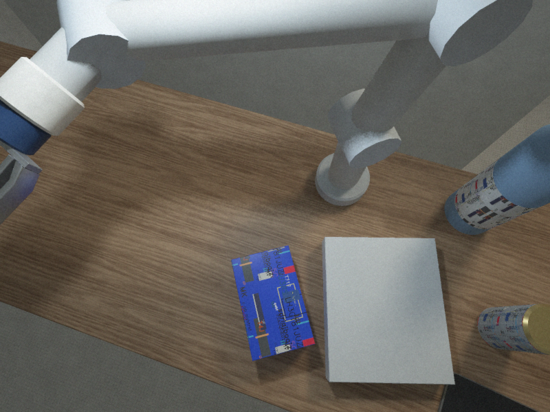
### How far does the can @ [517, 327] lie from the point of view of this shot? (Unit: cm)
47.6

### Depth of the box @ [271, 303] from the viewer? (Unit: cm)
53.5

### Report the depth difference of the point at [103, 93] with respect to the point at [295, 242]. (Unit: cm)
11.2

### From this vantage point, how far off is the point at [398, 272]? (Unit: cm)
56.5

